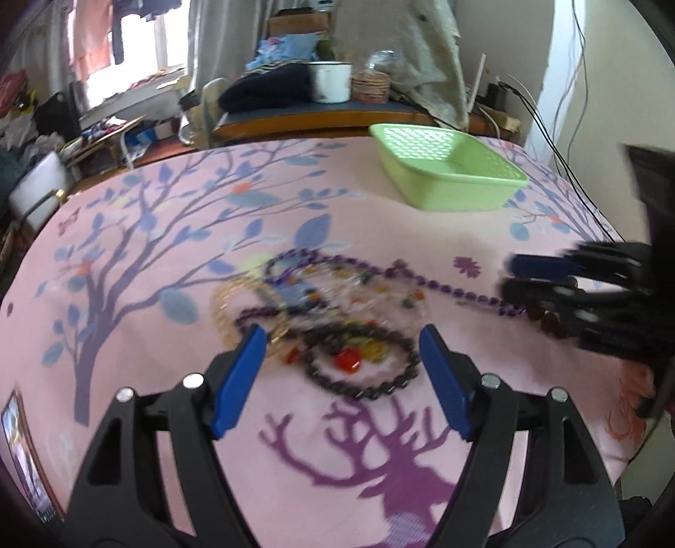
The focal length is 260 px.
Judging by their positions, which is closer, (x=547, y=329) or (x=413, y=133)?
(x=547, y=329)

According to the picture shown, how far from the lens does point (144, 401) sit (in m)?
0.06

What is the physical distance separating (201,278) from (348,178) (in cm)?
20.4

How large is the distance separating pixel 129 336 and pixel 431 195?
0.30 m

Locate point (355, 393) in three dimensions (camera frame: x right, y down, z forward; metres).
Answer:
(0.008, 0.073, 0.136)

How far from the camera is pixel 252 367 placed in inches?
3.68

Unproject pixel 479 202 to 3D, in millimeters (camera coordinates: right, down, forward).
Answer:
(154, -71, 254)

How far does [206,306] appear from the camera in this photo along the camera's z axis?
0.17 metres

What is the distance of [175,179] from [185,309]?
0.25 meters

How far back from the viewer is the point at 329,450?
0.379ft

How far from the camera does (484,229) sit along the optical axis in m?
0.25

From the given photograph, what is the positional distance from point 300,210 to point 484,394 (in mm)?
229

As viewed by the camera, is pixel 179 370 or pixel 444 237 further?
pixel 444 237

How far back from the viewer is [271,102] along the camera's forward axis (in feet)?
1.35

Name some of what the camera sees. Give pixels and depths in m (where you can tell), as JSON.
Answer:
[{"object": "green basket", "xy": [446, 168]}, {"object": "phone", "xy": [25, 459]}, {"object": "white mug", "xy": [329, 80], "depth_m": 0.394}, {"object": "dark bead bracelet", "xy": [359, 362]}]

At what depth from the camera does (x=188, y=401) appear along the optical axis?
2.37 inches

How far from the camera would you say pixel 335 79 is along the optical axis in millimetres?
398

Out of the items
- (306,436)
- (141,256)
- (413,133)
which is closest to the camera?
(306,436)
